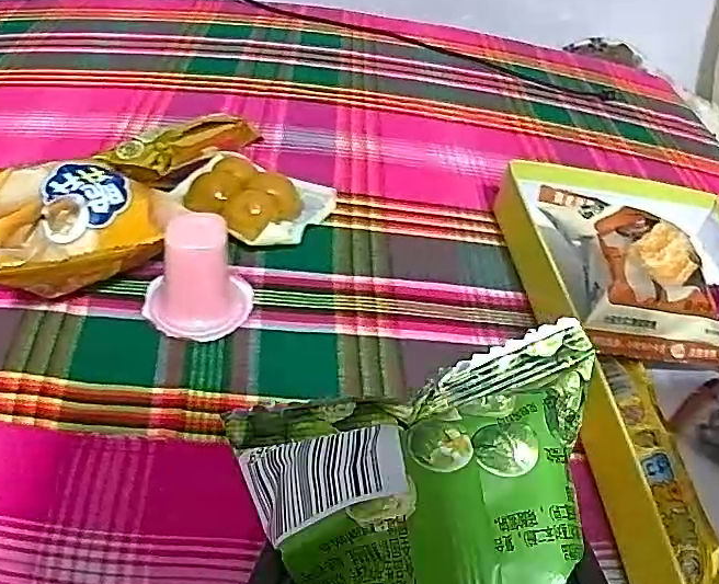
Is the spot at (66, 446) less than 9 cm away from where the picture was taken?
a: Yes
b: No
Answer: b
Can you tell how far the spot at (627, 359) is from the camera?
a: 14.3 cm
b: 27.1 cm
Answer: b
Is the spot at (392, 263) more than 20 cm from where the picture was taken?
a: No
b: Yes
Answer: b
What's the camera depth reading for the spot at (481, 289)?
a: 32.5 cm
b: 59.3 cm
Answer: a
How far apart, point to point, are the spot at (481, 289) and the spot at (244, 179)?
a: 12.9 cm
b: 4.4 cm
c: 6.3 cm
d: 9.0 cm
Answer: a
